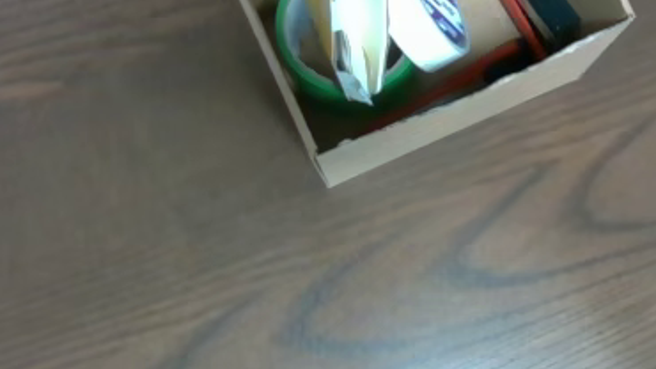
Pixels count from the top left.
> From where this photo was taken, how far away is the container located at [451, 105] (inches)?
12.1 in
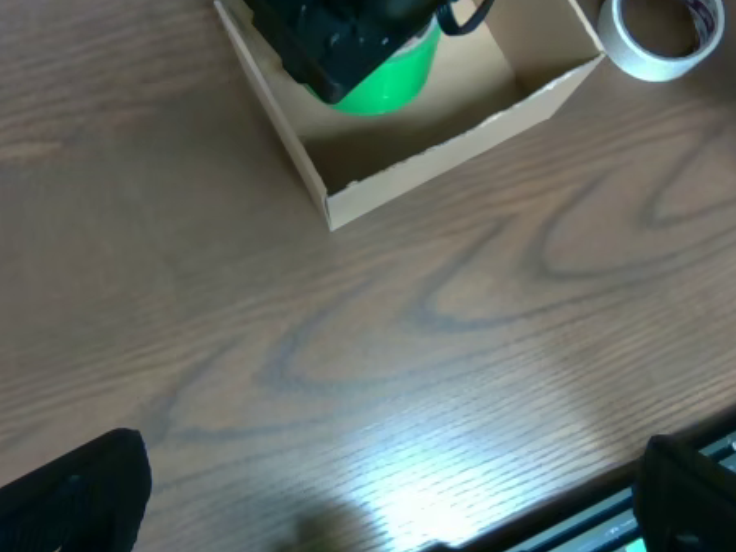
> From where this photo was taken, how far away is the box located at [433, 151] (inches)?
12.2 in
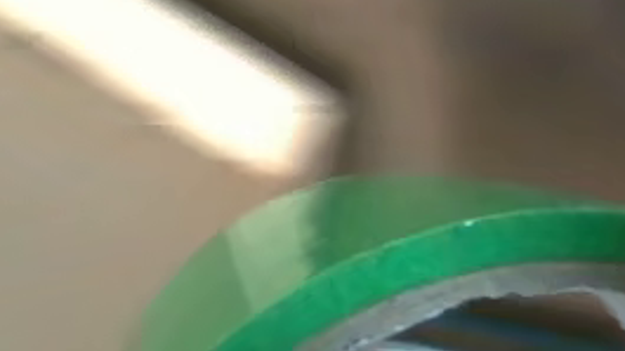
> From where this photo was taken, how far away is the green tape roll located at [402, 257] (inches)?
2.6 in
